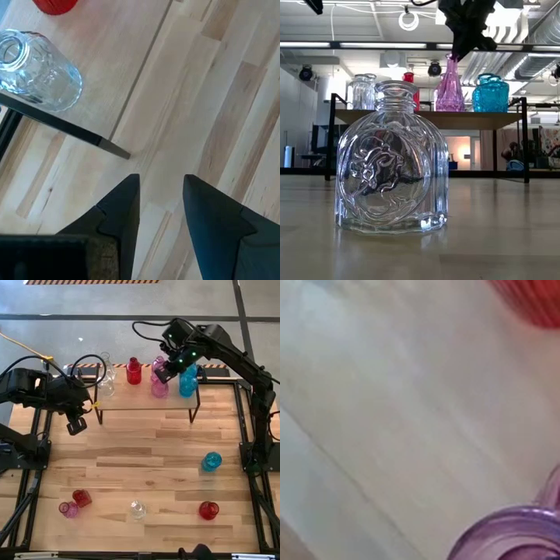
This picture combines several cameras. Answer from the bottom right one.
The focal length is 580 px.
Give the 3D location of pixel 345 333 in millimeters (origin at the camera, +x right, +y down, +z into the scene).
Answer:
(-34, -41, 299)

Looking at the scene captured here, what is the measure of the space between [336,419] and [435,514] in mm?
68

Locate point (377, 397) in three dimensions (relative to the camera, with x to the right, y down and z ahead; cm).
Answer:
(-1.8, -1.0, 28.6)

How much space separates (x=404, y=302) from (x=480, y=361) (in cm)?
4.9

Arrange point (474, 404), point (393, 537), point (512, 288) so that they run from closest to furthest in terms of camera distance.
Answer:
1. point (512, 288)
2. point (474, 404)
3. point (393, 537)

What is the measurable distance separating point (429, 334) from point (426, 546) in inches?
3.85

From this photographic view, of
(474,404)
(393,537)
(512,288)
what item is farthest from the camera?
(393,537)

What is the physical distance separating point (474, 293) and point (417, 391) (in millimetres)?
52

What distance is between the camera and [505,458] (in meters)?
0.255

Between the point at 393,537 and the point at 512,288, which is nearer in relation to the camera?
the point at 512,288

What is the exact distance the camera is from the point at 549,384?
0.253 m

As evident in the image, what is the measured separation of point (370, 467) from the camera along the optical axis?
0.281 metres

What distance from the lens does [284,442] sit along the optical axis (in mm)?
479

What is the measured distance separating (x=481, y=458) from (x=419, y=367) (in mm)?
53

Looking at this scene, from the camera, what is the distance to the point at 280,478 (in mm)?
475

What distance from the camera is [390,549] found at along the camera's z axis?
0.428 m

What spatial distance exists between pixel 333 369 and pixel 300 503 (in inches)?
7.64

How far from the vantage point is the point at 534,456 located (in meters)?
0.250

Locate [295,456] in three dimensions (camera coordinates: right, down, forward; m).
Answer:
(-0.092, 0.029, 0.473)

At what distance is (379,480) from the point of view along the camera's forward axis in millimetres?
278

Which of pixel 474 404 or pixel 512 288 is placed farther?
pixel 474 404

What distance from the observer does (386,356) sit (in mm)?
288

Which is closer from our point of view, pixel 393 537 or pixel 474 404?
pixel 474 404
